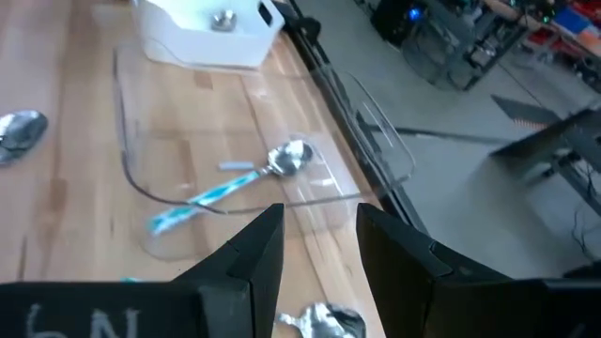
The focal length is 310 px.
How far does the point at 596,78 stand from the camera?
15.345 ft

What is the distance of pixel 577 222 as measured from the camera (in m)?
2.444

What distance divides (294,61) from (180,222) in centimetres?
38.2

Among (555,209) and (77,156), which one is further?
(555,209)

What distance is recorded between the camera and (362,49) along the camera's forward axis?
296.4 cm

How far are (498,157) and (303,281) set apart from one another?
2.925 meters

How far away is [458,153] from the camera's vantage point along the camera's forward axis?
240.8 cm

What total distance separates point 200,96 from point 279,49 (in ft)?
0.736

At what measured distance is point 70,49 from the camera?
36.0cm

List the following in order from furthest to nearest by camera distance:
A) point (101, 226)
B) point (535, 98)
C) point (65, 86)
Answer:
point (535, 98), point (65, 86), point (101, 226)

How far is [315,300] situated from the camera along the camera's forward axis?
0.939 ft

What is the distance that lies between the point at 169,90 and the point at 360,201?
0.279 meters

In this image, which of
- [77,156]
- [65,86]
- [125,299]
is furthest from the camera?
[65,86]

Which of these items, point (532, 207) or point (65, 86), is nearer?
point (65, 86)

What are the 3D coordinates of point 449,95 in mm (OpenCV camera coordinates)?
(1527, -722, 3081)

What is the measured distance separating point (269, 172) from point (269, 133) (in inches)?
2.60

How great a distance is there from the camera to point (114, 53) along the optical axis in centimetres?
38.6

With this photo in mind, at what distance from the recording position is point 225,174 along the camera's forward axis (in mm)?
336

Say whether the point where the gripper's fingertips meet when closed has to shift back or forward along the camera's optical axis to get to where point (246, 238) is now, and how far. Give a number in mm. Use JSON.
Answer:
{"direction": "back", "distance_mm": 33}

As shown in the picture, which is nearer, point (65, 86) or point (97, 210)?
point (97, 210)

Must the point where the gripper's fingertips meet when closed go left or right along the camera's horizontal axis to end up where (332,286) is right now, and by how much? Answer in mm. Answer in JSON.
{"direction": "right", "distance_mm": 23}

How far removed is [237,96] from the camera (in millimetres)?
428

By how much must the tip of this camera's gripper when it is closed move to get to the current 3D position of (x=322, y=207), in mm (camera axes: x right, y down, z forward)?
(18, 29, 252)

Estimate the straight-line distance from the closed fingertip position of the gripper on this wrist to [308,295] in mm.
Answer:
205

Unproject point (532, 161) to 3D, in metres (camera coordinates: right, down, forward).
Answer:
(1.997, -0.038, 2.577)

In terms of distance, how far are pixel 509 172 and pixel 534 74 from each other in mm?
3518

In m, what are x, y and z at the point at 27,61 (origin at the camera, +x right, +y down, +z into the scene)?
(-0.291, -0.113, 0.326)
